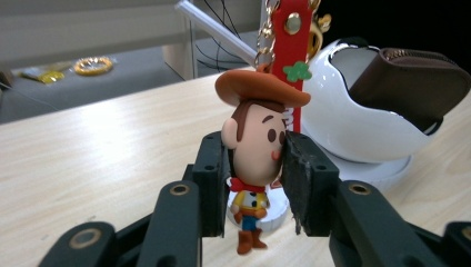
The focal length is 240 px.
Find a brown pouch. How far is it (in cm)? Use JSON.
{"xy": [412, 83], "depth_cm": 17.6}
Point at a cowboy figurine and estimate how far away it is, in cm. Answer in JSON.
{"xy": [253, 91], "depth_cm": 9.3}
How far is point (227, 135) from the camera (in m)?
0.094
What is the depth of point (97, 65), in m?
1.966
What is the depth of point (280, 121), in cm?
9.8
